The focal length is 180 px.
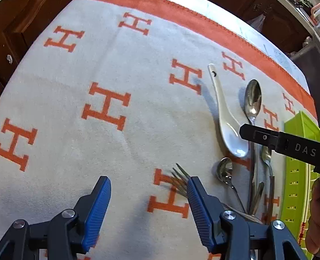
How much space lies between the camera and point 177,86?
0.698 ft

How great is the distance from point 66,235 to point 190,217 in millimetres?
142

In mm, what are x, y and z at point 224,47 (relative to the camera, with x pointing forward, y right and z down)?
(278, 119, -149)

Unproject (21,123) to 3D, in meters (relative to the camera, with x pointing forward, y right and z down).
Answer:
(0.139, -0.143, -0.008)

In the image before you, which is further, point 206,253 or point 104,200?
point 206,253

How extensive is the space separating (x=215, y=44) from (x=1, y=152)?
1.126 ft

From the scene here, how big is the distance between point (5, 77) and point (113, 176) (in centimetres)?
28.4

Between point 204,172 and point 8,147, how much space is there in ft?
0.701

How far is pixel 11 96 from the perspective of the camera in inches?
5.60

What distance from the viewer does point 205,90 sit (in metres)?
0.226

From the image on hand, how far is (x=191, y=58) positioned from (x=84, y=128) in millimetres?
175

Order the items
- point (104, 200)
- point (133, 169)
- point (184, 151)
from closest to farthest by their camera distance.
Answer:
point (104, 200), point (133, 169), point (184, 151)

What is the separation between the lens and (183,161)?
185mm

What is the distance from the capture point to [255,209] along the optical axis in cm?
19.1

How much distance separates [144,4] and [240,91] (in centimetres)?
22.0

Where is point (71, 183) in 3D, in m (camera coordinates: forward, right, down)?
(0.142, -0.082, 0.049)

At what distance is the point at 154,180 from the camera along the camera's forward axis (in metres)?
0.169

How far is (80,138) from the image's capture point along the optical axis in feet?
0.515

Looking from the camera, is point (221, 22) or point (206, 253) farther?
point (221, 22)

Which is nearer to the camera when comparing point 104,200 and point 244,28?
point 104,200

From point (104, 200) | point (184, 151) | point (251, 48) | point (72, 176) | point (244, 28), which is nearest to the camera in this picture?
point (104, 200)

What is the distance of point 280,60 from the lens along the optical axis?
375 millimetres

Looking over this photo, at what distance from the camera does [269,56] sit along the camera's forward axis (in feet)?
1.155
